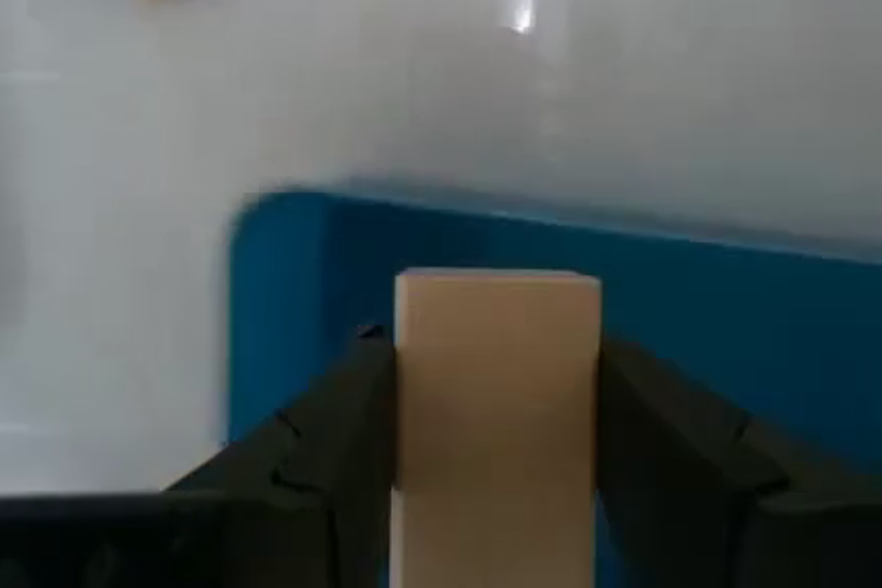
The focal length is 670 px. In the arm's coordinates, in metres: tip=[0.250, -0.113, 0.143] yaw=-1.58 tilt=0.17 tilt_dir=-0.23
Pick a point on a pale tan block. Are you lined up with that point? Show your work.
Pale tan block: at (495, 404)
Going straight down, the gripper lands at: (492, 356)
Gap right in the image ≈ -0.001 m
Gap up in the image ≈ -0.003 m
Image right, in the arm's axes = (cos(yaw), sin(yaw)) = (cos(-1.58), sin(-1.58)) = (-0.009, -1.000)
Image up, in the arm's axes = (-sin(yaw), cos(yaw)) = (1.000, -0.009)
Move = gap right × image right + gap up × image up = -0.001 × (-0.009, -1.000) + (-0.003) × (1.000, -0.009) = (-0.003, 0.001) m
Goal = tip + move = (0.250, -0.113) + (-0.003, 0.001) = (0.247, -0.112) m
Distance to move = √((-0.003)² + 0.001²) = 0.003 m
Lined up (within 0.02 m)? 0.003 < 0.02, so yes
